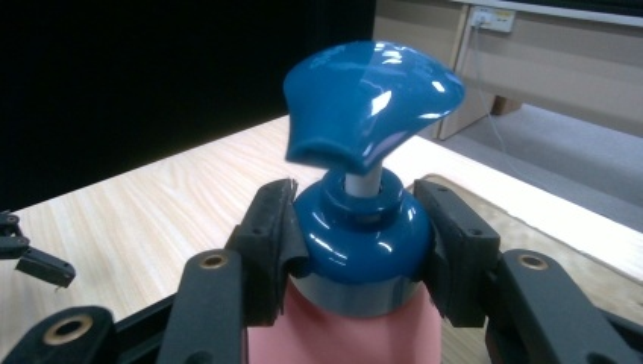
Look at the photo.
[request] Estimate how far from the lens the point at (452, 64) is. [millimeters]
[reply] Measured from the camera, the point at (452, 64) is 1553 millimeters away.
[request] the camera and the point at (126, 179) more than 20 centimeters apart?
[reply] Yes.
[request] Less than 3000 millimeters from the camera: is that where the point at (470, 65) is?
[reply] Yes.
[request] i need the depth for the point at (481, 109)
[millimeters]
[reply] The z-distance from the camera to the point at (481, 109) is 1855 millimeters.
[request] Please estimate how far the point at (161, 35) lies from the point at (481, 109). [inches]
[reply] distance from the point at (161, 35) to the point at (481, 109) is roughly 65.0 inches
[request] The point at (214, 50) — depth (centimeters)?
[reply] Looking through the camera, the point at (214, 50) is about 104.1 centimeters away.
